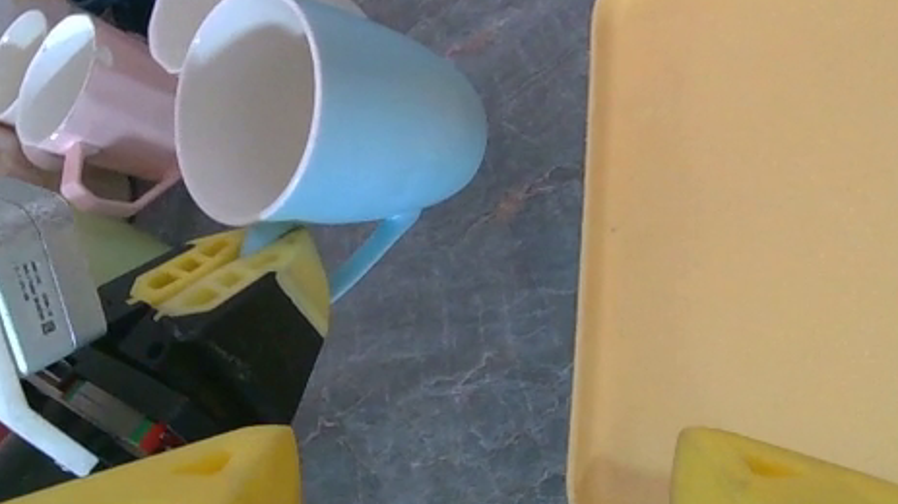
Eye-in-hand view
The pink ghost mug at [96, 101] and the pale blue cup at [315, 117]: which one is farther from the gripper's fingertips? The pink ghost mug
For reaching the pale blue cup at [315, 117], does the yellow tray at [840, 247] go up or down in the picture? Up
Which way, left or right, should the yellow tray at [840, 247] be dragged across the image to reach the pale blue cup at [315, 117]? Left
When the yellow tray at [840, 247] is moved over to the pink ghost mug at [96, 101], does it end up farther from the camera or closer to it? Farther
